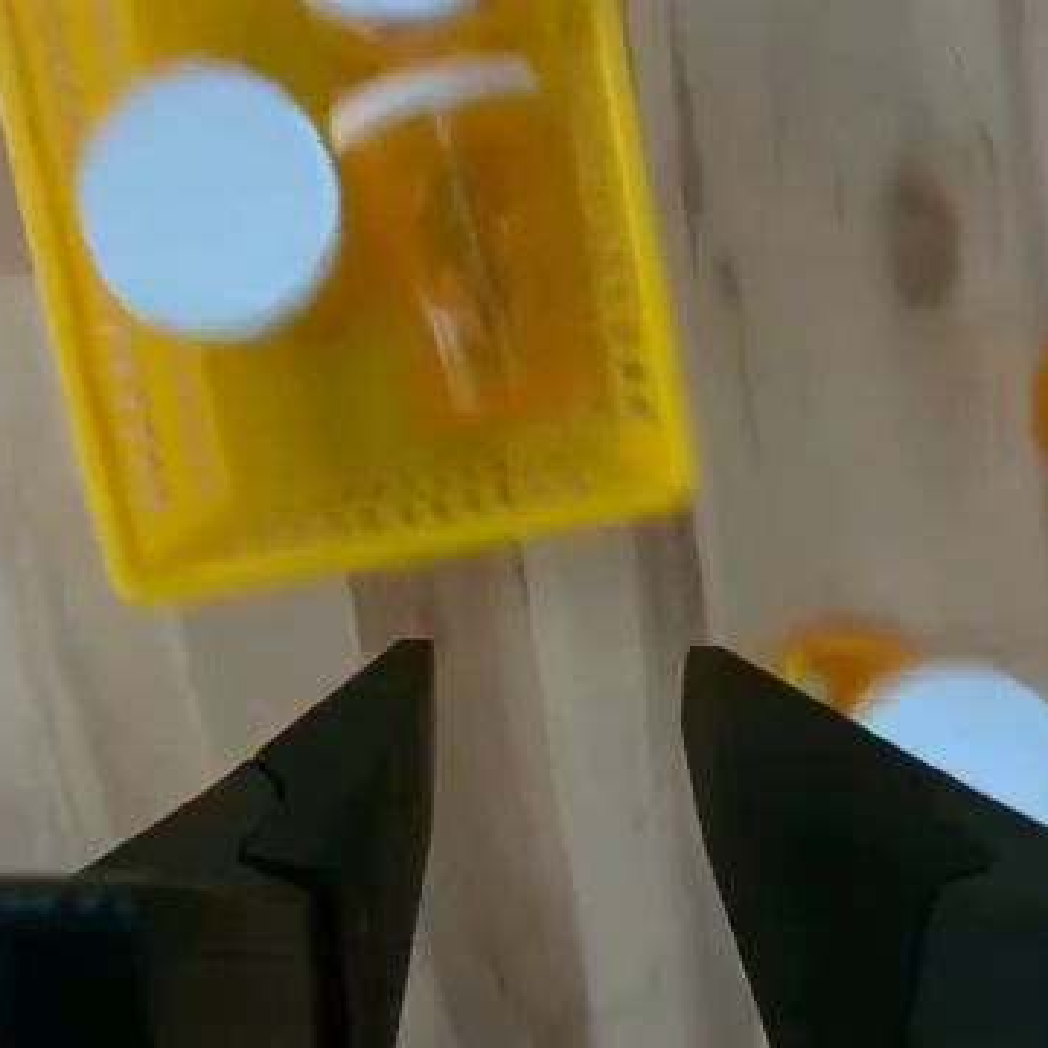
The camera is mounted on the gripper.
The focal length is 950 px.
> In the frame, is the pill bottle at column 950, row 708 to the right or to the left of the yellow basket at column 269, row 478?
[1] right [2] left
1
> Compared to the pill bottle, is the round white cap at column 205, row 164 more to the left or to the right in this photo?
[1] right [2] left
2
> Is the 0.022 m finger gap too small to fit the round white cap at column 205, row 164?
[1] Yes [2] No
1
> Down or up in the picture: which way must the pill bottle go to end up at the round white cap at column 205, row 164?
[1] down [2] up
2
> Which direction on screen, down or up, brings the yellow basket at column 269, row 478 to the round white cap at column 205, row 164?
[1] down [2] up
2
